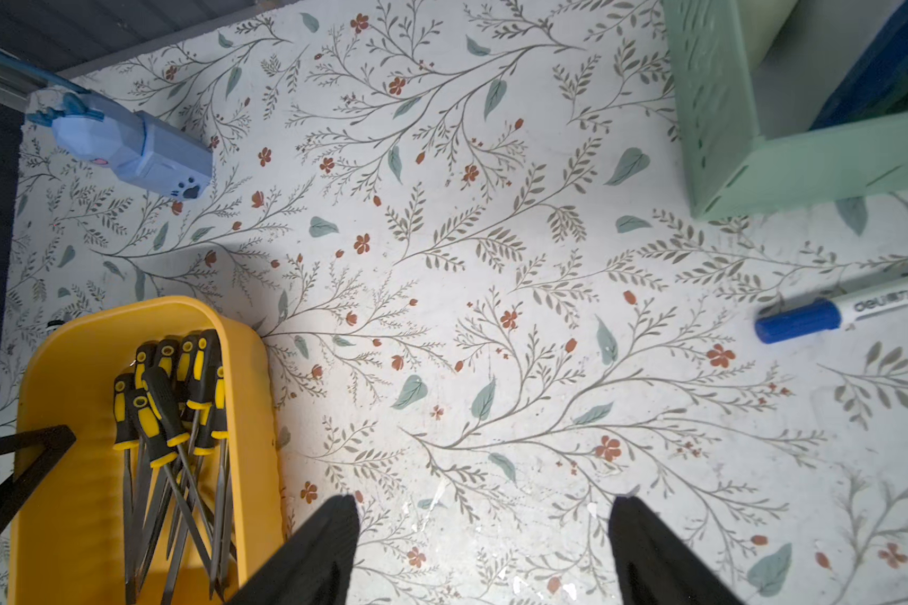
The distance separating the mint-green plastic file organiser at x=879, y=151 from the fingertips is 23 centimeters.
